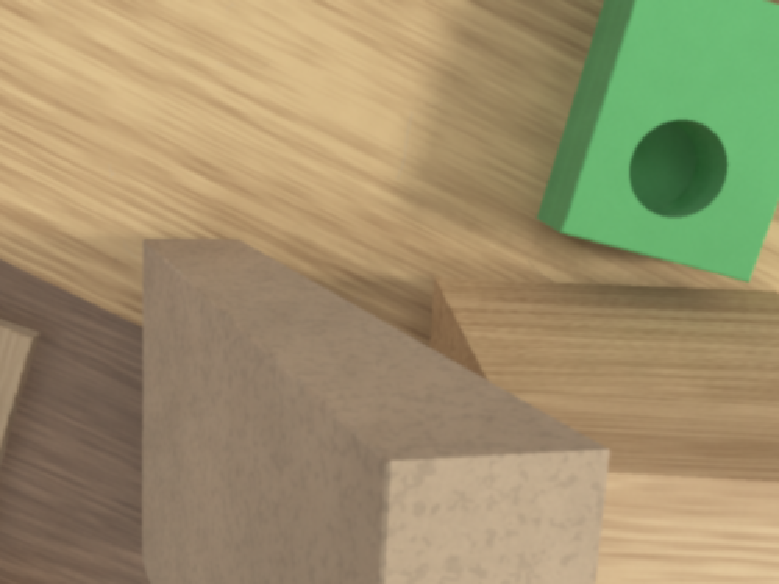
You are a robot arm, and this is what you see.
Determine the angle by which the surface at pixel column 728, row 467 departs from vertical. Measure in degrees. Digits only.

0

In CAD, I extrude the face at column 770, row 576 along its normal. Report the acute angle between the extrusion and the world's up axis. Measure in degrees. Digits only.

0

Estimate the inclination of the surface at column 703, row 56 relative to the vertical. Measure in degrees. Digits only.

90

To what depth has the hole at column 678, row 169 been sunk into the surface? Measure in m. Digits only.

0.03

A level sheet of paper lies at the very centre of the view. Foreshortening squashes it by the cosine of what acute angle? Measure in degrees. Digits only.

10

